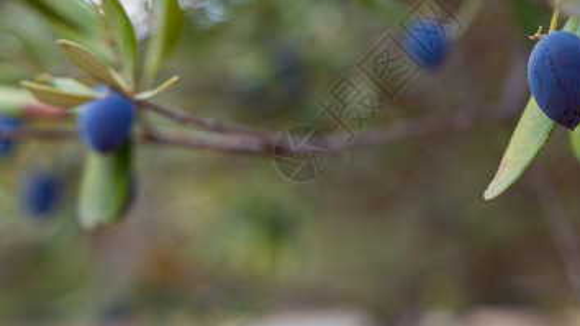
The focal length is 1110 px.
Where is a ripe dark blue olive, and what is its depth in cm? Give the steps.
Location: (564, 77)
Edge pixels: (556, 31), (572, 128)
Size in the image = sqrt((572 - 556)^2 + (128 - 31)^2) = 98 px
Real size ≈ 1.6 cm
Depth = focal length * real size / size in the image = 1110 * 1.6 / 98 = 18.1 cm
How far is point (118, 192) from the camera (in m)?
0.30
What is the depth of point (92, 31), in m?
0.29
